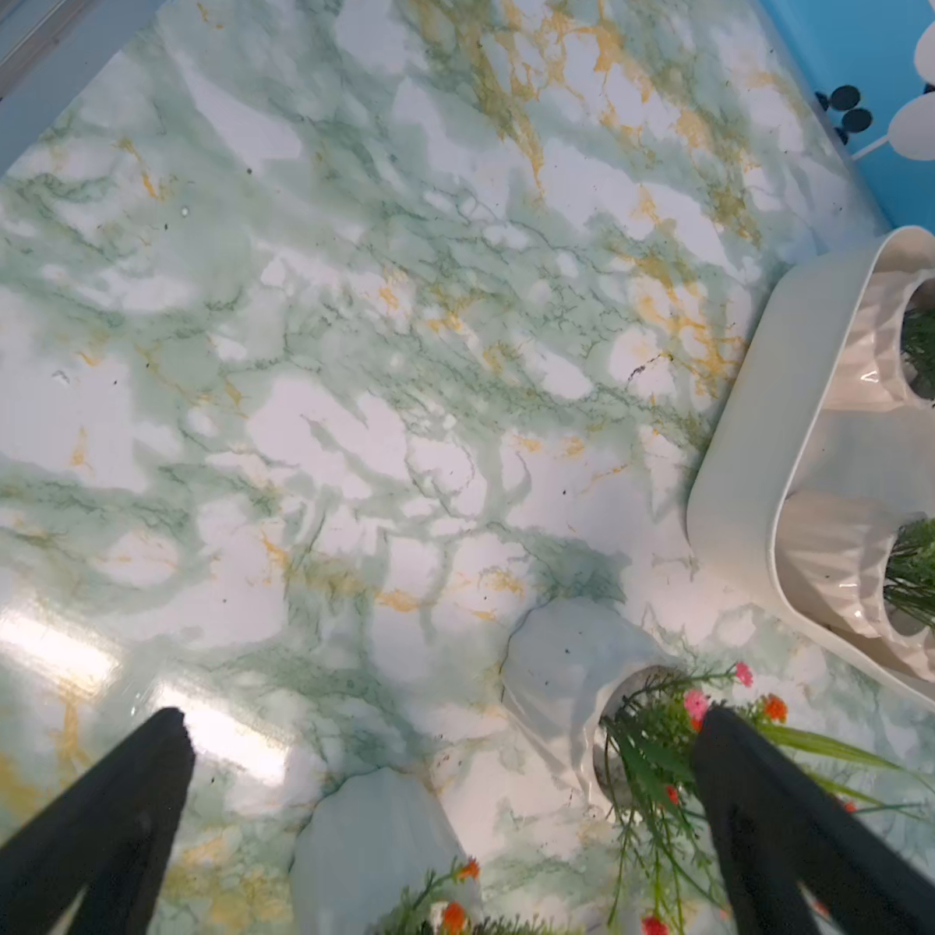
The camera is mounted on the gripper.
* **left/right shift for the pot seen at (575, 672):** 7.6 cm right.
* **the pot seen at (575, 672) offset from the jaw tips along pointing direction:** 13.4 cm.
